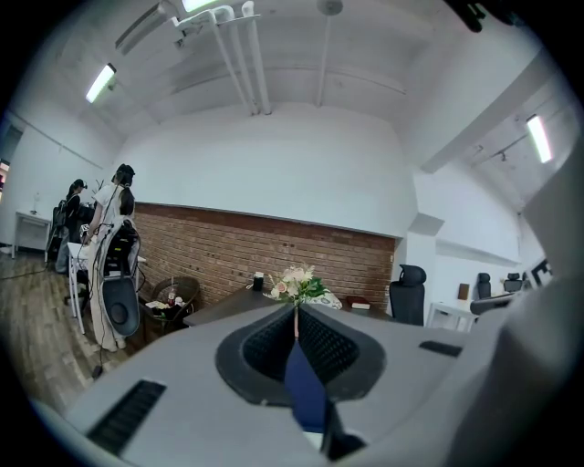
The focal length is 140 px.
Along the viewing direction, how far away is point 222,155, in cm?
Roughly 132.9 centimetres from the viewpoint.
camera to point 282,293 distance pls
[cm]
It's 51.1 centimetres away.
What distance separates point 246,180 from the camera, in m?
It's 1.264 metres away.
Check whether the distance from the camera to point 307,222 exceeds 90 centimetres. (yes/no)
yes
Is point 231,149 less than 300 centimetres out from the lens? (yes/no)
yes
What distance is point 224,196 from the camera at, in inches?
Maybe 49.2 inches.
